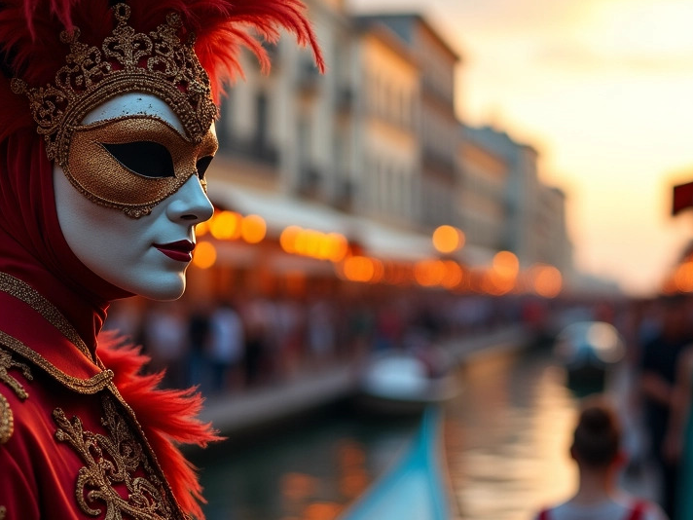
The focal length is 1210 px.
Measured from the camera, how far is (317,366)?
28.6 metres

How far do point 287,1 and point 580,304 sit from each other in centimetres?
7851

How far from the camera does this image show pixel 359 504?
31.1 ft

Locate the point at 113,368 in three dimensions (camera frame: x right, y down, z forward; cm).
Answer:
(-42, 20, 222)

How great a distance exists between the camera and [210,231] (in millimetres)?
19321

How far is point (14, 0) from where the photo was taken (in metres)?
1.85

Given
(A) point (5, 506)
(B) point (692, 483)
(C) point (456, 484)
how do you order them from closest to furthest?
(A) point (5, 506) → (B) point (692, 483) → (C) point (456, 484)

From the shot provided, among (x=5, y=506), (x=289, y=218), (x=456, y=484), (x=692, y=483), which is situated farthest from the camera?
(x=289, y=218)

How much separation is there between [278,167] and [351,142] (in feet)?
35.9

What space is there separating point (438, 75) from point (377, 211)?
18.9 metres

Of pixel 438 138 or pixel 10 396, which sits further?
pixel 438 138

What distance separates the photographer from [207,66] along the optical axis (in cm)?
223

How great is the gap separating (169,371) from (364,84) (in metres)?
32.4

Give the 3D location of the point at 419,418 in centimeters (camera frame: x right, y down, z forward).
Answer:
(139, 302, 2326)

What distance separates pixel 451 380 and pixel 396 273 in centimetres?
2168

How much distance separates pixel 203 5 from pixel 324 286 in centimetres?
4092

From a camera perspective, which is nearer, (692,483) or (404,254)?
(692,483)

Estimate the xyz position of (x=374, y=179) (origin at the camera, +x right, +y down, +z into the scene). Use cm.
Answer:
(119, -344, 5192)

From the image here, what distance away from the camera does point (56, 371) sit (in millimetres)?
1784

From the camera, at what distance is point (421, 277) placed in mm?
51388

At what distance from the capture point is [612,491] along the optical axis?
441 cm

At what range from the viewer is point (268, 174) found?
35935 mm

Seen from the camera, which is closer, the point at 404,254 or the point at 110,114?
the point at 110,114
